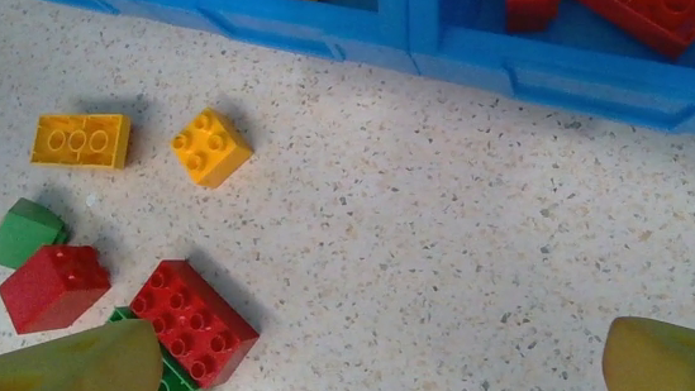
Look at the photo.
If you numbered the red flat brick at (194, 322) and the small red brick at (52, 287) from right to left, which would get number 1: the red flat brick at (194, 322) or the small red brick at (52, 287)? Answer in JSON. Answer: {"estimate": "the red flat brick"}
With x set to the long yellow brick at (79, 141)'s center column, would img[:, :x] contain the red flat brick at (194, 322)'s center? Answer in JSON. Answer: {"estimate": "no"}
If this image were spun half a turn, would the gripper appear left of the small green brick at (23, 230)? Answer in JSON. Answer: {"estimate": "yes"}
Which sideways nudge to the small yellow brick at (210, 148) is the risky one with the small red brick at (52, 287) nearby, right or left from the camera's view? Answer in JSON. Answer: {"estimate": "left"}
